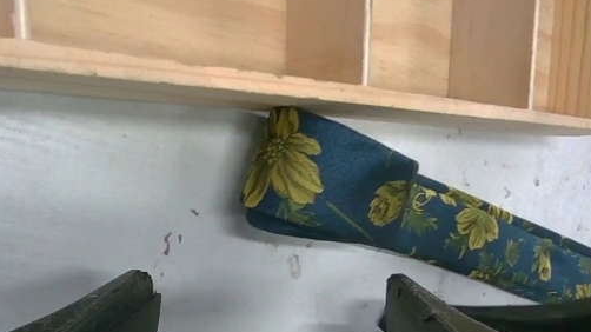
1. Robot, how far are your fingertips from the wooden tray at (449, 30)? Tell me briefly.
Roughly 19.3 centimeters.
